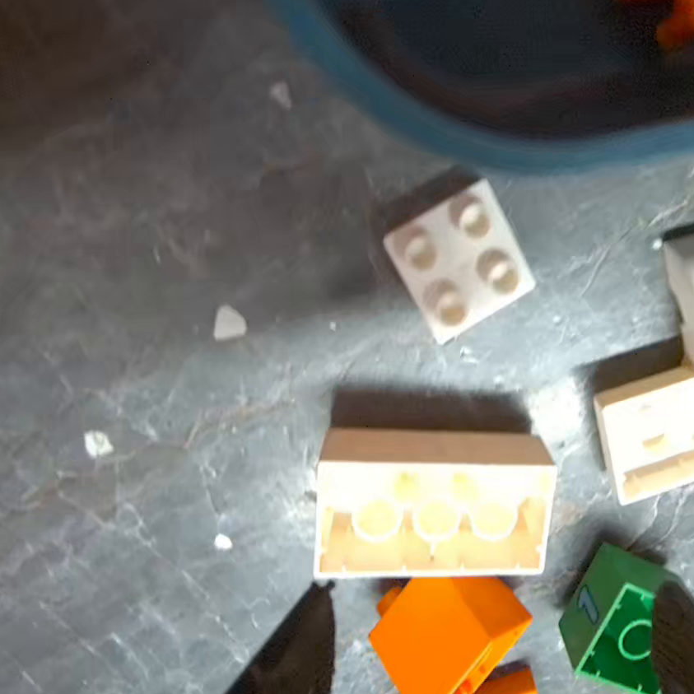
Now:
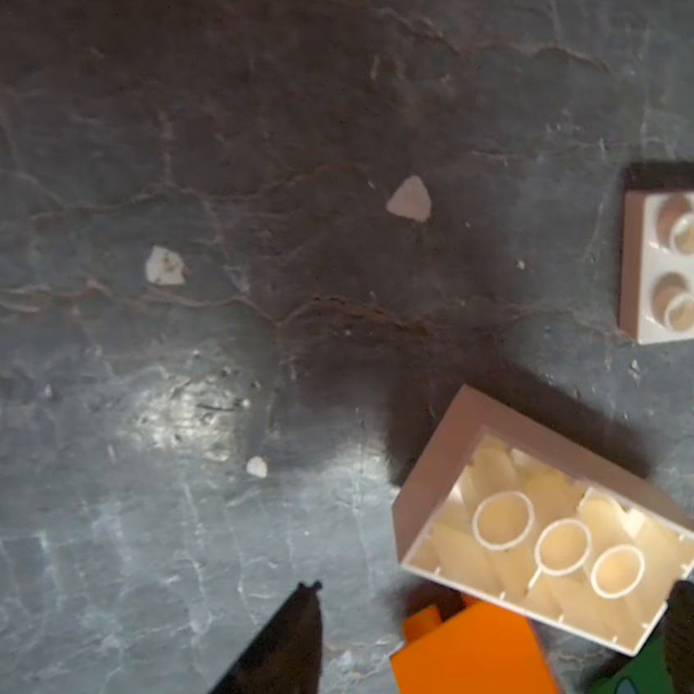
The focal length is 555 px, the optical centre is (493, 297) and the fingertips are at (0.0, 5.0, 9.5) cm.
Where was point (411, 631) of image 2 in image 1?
[382, 611]
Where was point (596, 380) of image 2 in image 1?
[440, 377]
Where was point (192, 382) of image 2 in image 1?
[151, 506]
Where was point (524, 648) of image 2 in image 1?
[452, 598]
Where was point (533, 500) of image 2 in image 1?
[394, 496]
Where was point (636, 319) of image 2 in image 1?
[428, 327]
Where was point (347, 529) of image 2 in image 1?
[307, 557]
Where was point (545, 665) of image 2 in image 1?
[498, 601]
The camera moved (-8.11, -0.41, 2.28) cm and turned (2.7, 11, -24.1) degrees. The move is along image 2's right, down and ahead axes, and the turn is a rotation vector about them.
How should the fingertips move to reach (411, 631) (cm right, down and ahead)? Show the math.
Match in image 1: (382, 611)
Lens distortion: small
Corrected for the turn = (382, 611) rotated by (-2.7, -11, 24.1) degrees = (121, 569)
Parallax in x = 121 - 411 = -290 px
Pixels from centre = 121 - 493 = -372 px
Depth = (focal length × move right - pixels from centre × move ahead) / parallax = (555 × (-8.11) - (-372) × 2.28) / (-290) = (-4501.05 - (-848.16)) / (-290) = -3652.89 / (-290) = 12.6 cm
Right of the camera ≈ -1.9 cm
Down from the camera ≈ 7.1 cm
Offset = (right, down, depth) - fingertips = (-1.9, 7.1, 12.6) - (0.0, 5.0, 9.5) = (-1.9, 2.1, 3.1) cm
Between the fingers? no
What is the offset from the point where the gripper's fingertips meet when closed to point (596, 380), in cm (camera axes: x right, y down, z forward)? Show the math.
Match in image 1: (440, 377)
Lens distortion: small
Corrected for the turn = (440, 377) rotated by (-2.7, -11, 24.1) degrees = (296, 354)
Parallax in x = 296 - 596 = -300 px
Pixels from centre = 296 - 493 = -197 px
Depth = (focal length × move right - pixels from centre × move ahead) / parallax = (555 × (-8.11) - (-197) × 2.28) / (-300) = (-4501.05 - (-449.16)) / (-300) = -4051.89 / (-300) = 13.5 cm
Right of the camera = (x - centre x) × depth / focal length = (596 - 493) × 13.5 / 555 = 2.5 cm
Down from the camera = (y - centre y) × depth / focal length = (380 - 297) × 13.5 / 555 = 2.0 cm
Offset = (right, down, depth) - fingertips = (2.5, 2.0, 13.5) - (0.0, 5.0, 9.5) = (2.5, -3.0, 4.0) cm
Between the fingers? no
